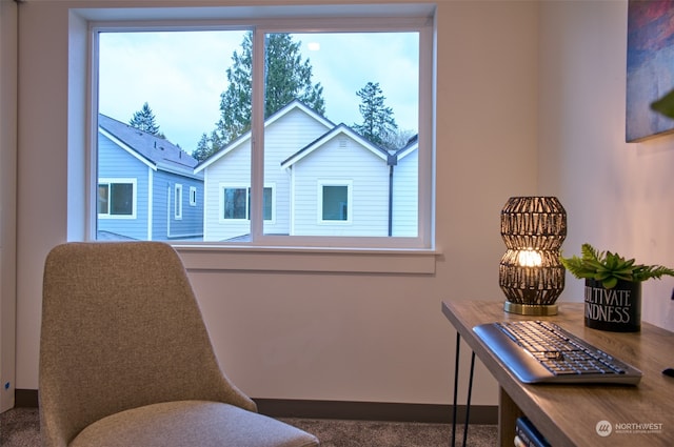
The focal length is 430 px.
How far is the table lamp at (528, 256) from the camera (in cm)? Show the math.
Opposite edges: (536, 196), (532, 316)
True size: about 36.5 cm
Size in pixels = sqrt((536 - 532)^2 + (316 - 196)^2) = 120 px
Distance = focal length * true size / size in pixels = 430 * 36.5 / 120 = 130.8 cm
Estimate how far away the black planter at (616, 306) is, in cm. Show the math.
Opposite edges: (584, 305), (641, 305)
True size: about 13.9 cm
Size in pixels = 641 - 584 = 57 px
Distance = focal length * true size / size in pixels = 430 * 13.9 / 57 = 104.9 cm
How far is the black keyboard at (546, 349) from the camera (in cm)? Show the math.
Opposite edges: (473, 328), (641, 376)
True size: about 32.8 cm
Size in pixels = sqrt((641 - 473)^2 + (376 - 328)^2) = 175 px
Distance = focal length * true size / size in pixels = 430 * 32.8 / 175 = 80.6 cm
